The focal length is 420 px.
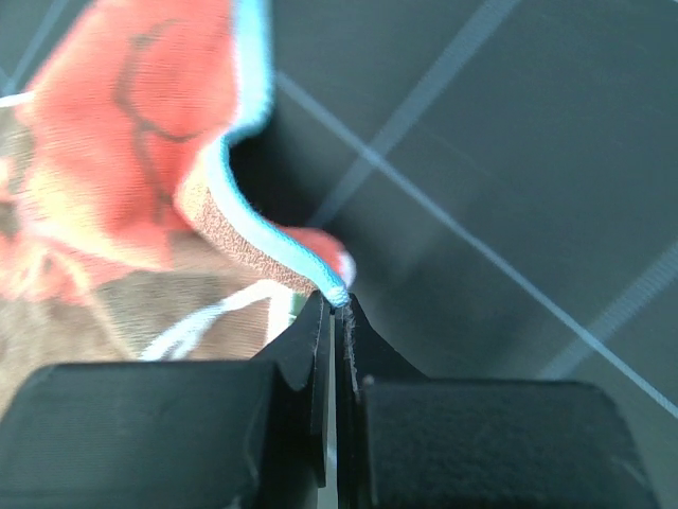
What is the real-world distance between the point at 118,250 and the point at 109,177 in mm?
39

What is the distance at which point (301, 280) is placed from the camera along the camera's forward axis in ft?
0.50

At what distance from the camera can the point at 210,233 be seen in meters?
0.19

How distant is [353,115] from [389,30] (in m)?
0.04

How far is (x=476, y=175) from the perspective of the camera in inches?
6.40

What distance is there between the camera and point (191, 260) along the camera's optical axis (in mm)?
207

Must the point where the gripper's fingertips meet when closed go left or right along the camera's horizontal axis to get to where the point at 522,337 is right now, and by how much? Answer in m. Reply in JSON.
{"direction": "right", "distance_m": 0.071}

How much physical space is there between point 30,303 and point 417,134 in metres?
0.22

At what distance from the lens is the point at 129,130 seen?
21.7 cm

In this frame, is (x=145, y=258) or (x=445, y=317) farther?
(x=145, y=258)

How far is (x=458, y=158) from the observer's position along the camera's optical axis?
16.5 centimetres

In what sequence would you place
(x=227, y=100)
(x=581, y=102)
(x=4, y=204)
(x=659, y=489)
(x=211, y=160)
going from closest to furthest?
1. (x=659, y=489)
2. (x=581, y=102)
3. (x=211, y=160)
4. (x=227, y=100)
5. (x=4, y=204)

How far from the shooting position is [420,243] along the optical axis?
0.17 m

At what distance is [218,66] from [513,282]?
0.569 ft

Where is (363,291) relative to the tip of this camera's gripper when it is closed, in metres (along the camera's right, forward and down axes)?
(0.013, 0.026, -0.002)

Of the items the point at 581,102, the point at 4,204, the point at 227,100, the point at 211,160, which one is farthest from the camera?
the point at 4,204

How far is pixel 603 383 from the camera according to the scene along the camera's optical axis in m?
0.15

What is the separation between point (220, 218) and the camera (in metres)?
0.17

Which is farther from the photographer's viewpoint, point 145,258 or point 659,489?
point 145,258

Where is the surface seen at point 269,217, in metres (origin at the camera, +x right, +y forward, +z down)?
(-0.033, 0.191, -0.017)

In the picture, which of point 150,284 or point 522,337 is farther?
point 150,284

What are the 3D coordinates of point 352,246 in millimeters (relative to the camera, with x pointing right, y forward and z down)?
(5, 178, -3)

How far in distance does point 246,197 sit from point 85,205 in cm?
9.2

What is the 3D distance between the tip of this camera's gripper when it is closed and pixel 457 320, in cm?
5.1

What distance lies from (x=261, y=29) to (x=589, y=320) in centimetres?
18.9

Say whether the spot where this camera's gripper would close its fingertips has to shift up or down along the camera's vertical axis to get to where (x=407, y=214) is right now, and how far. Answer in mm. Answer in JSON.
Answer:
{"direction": "up", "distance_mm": 34}

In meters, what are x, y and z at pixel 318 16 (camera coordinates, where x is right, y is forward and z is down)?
(-0.010, 0.186, -0.107)
